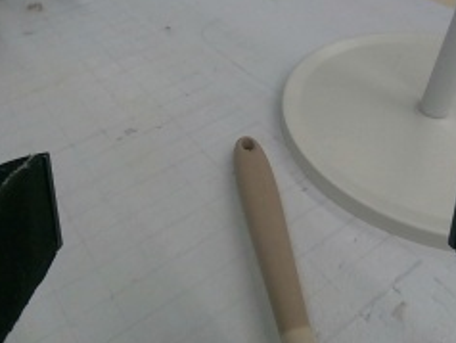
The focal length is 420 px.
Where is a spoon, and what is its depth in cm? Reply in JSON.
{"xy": [271, 238], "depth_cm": 21.6}
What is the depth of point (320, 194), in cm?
24.9
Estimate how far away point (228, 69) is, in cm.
34.5
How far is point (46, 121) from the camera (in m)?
0.308
